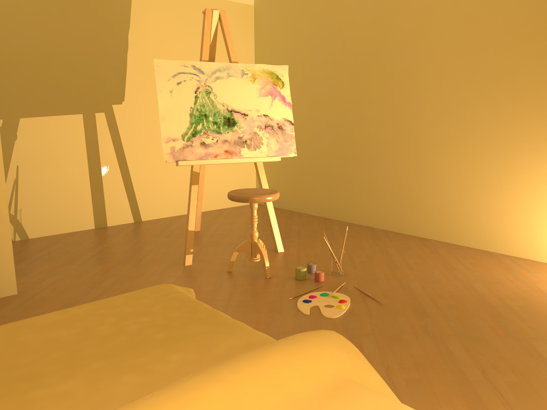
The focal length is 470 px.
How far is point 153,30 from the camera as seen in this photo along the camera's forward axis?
4655 mm

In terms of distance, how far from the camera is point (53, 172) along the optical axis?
4219mm

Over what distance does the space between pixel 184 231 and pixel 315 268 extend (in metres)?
1.65

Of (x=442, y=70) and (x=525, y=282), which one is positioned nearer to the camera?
(x=525, y=282)

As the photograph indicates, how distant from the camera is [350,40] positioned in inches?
176

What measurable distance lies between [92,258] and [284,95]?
1926 mm

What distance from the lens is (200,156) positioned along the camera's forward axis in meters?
3.38

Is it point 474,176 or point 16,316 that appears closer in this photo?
point 16,316

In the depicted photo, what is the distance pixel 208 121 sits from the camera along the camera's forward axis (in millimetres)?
3424

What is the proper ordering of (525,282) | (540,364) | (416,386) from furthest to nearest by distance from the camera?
(525,282)
(540,364)
(416,386)

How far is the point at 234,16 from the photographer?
17.3 feet

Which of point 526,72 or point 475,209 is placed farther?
point 475,209

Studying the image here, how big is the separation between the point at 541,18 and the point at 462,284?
1903mm

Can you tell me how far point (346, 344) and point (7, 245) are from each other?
232cm

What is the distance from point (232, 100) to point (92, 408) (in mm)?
2783

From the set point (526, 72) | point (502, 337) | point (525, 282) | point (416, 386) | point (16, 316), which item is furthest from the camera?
point (526, 72)

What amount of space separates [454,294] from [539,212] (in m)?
1.13

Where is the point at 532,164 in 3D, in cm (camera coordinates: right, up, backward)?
(185, 29, -339)

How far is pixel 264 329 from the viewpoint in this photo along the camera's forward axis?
2.36m

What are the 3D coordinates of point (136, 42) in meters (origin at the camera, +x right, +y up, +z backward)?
(-1.32, 1.56, -4.56)

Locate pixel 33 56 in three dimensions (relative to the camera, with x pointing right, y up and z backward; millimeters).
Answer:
(-2019, 1249, -3992)

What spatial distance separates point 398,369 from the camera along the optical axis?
1976 mm

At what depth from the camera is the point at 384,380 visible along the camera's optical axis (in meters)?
1.89
